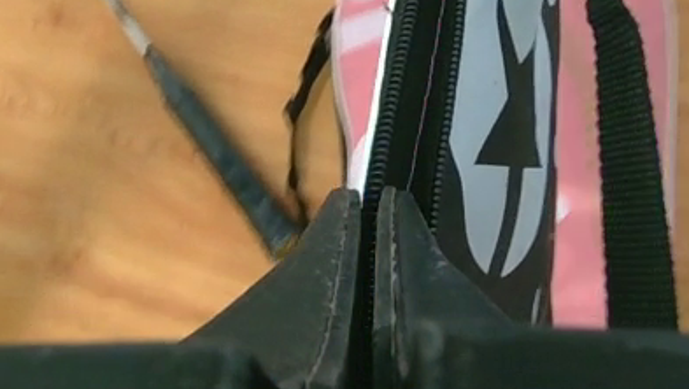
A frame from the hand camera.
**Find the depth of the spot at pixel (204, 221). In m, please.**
0.56 m.

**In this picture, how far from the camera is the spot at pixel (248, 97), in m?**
0.58 m.

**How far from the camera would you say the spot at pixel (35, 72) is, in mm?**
636 mm.

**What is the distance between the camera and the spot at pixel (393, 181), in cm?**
13 cm.

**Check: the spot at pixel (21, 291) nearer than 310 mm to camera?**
No.

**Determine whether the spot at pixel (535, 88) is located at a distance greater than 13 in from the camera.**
No.

